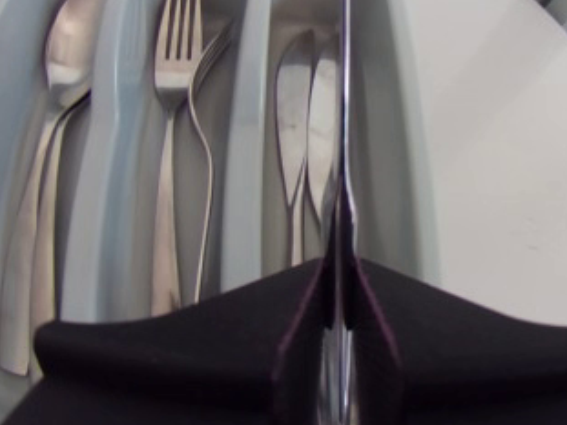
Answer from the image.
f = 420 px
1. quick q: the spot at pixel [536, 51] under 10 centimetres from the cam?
No
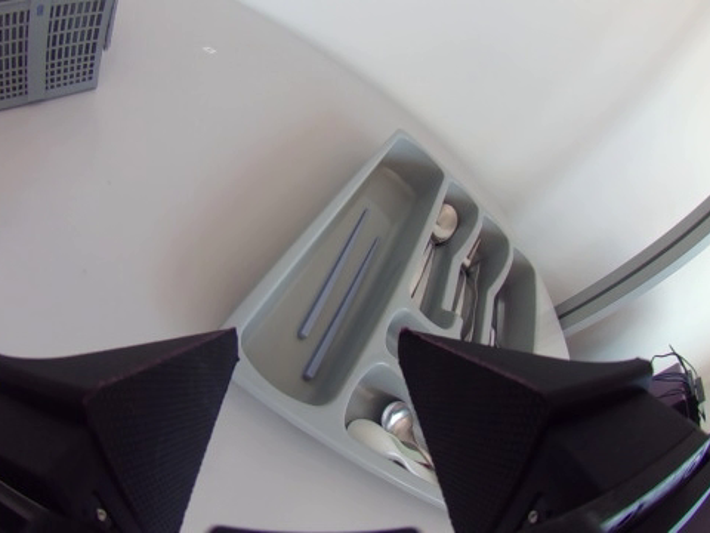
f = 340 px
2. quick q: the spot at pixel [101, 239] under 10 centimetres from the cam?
No
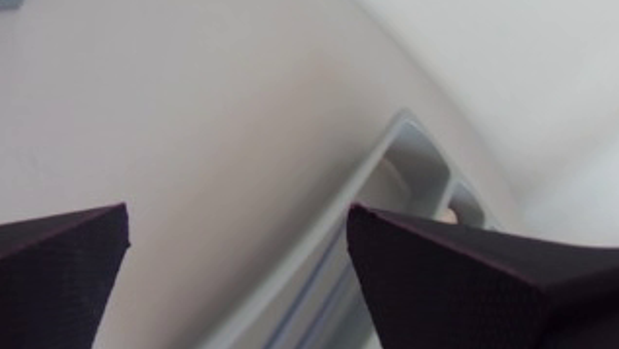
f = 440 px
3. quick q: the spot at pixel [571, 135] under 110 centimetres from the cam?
Yes
